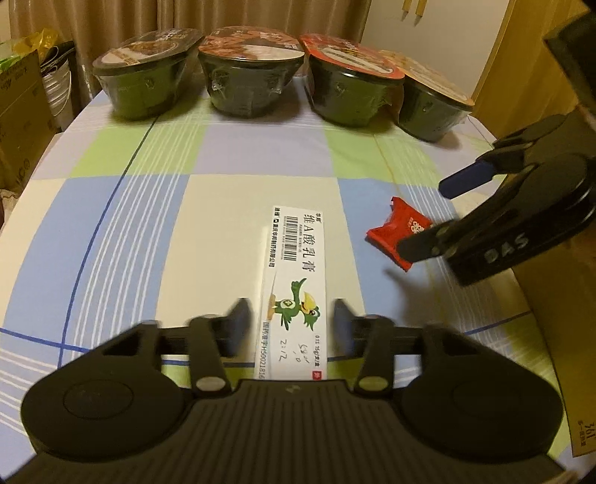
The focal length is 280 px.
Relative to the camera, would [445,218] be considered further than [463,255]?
Yes

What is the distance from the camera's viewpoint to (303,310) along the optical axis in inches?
7.25

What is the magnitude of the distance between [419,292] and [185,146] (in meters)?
0.262

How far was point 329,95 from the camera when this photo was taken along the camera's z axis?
306mm

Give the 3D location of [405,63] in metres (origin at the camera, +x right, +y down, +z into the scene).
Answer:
(0.167, -0.279, 0.350)

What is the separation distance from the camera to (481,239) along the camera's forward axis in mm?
96

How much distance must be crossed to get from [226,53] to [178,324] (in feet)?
0.860

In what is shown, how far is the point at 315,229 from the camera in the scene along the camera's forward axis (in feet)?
0.747

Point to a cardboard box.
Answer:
[551, 317]

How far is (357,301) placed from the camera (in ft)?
0.638

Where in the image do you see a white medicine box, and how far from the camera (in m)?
(294, 282), 0.195 m

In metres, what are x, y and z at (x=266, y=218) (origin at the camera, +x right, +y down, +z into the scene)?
(-0.026, -0.019, 0.226)

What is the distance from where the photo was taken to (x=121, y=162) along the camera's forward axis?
238 mm

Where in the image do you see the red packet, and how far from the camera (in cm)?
[394,231], 22.3 cm

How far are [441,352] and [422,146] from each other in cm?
35.6

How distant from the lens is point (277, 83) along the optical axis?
0.909 ft

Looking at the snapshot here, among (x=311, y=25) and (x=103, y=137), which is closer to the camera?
(x=103, y=137)

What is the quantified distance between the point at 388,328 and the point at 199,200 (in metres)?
0.188

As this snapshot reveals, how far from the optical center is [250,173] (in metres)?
0.255
